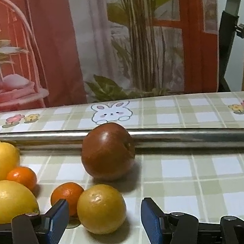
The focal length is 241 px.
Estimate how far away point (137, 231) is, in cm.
21.7
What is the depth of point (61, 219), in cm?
11.6
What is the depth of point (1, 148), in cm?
28.6
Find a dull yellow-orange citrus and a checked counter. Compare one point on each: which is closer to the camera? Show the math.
Dull yellow-orange citrus: at (102, 208), depth ≈ 20.1 cm
Checked counter: at (212, 180), depth ≈ 25.4 cm
Depths: 20.1 < 25.4
Closer to the camera: dull yellow-orange citrus
